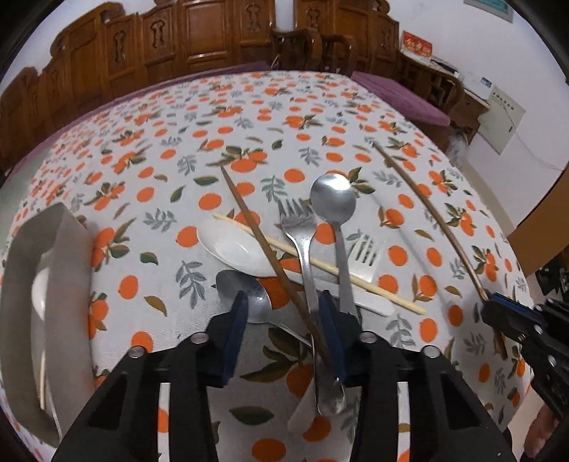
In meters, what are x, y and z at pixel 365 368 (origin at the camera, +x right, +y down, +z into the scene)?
(0.029, 0.046, 0.066)

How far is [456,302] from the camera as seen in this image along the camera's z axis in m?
0.151

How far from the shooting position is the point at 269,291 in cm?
15.1

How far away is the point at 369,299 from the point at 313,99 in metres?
0.361

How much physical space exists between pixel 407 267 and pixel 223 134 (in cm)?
26.2

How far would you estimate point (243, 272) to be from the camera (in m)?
0.151

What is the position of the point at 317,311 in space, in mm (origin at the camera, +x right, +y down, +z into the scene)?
(22, 46, 138)

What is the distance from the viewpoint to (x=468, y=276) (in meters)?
0.167

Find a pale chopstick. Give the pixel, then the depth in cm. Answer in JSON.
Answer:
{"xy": [320, 263], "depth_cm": 16.0}

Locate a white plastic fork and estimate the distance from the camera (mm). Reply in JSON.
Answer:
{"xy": [366, 256], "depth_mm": 163}

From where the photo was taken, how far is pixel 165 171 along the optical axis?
0.212 meters

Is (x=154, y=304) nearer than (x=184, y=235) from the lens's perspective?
Yes

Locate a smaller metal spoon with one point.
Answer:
(248, 295)

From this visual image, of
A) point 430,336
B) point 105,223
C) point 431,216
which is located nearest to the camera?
point 430,336

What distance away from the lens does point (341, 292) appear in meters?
0.144

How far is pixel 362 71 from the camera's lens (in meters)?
0.951

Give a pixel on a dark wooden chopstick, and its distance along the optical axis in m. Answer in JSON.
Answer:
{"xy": [270, 256], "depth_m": 0.160}

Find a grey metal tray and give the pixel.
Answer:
[68, 256]

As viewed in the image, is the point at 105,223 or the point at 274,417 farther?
the point at 105,223

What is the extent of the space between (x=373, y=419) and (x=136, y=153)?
341 mm

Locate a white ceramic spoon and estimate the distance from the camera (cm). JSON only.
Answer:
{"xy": [234, 245], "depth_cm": 16.0}

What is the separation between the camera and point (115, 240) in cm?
16.3
